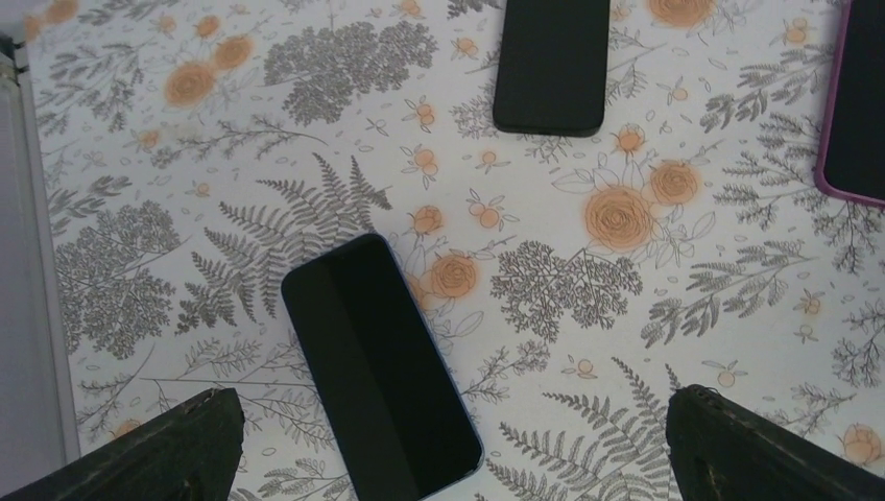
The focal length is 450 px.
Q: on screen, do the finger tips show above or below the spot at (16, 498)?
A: Above.
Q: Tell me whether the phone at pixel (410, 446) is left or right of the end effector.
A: Left.
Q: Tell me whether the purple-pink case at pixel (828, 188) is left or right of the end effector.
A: Right.
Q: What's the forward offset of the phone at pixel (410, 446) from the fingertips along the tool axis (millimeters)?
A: 100 millimeters.
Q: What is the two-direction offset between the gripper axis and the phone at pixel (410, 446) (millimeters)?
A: 21 millimeters left and 123 millimeters down.
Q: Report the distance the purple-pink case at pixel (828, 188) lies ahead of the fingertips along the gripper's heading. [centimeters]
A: 18.0 centimeters.
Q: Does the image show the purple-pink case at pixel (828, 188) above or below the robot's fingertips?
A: Above.
